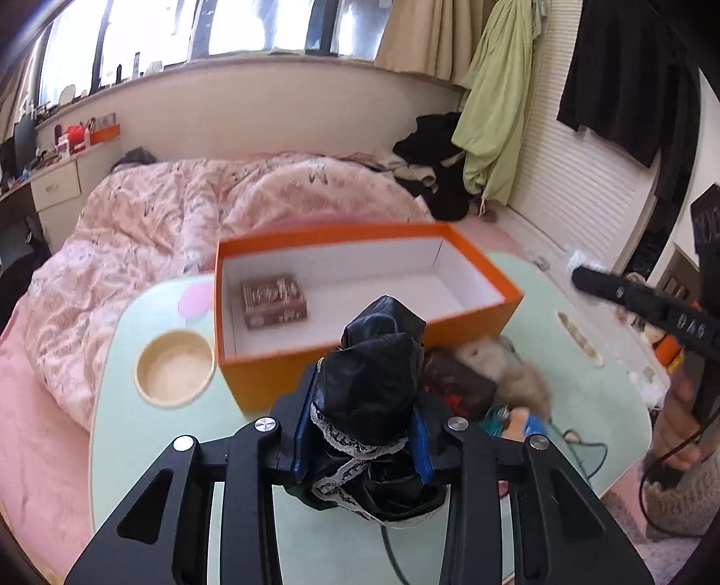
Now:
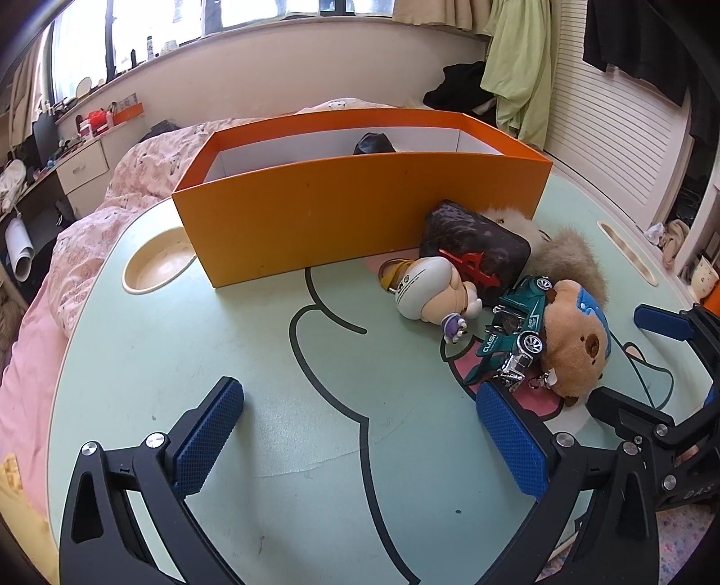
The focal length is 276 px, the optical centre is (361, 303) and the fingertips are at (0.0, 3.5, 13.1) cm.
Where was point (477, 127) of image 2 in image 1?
[460, 243]
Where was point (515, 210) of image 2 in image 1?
[486, 338]
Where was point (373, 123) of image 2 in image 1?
[368, 239]
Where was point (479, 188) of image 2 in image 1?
[462, 332]
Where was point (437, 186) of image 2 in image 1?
[430, 340]
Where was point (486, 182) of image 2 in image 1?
[468, 327]
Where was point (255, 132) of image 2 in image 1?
[259, 244]
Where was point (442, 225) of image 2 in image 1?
[433, 375]
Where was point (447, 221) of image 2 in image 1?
[436, 372]
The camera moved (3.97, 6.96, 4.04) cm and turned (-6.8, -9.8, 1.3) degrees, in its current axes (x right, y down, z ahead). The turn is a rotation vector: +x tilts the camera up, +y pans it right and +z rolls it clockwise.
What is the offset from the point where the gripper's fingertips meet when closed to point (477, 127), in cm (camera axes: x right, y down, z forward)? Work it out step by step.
In image 1: (460, 243)
Lens distortion: too large to triangulate
Estimated depth ≈ 20.9 cm
Right of the camera ≈ 11.1 cm
Down from the camera ≈ -17.0 cm
Offset = (right, down, depth) − fingertips = (11.1, -17.0, 20.9) − (0.0, 3.5, 13.1) = (11.1, -20.5, 7.8) cm
Between the fingers? no
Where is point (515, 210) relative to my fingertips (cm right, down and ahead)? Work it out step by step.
In image 1: (486, 338)
Lens distortion: too large to triangulate
Estimated depth ≈ 17.0 cm
Right of the camera ≈ 11.1 cm
Down from the camera ≈ -6.7 cm
Offset = (right, down, depth) − fingertips = (11.1, -6.7, 17.0) − (0.0, 3.5, 13.1) = (11.1, -10.2, 3.9) cm
Between the fingers? no
